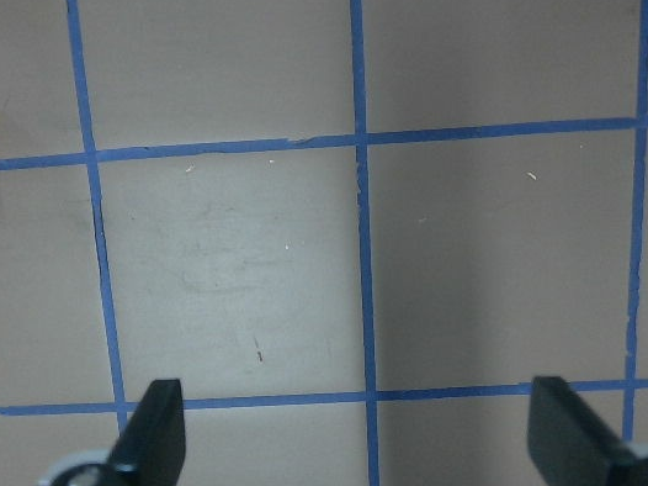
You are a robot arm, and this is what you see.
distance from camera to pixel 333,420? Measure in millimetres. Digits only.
549

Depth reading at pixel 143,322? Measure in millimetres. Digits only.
534

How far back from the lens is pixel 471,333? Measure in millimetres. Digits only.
532

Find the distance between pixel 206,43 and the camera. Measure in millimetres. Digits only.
488

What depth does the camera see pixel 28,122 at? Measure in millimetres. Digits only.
501

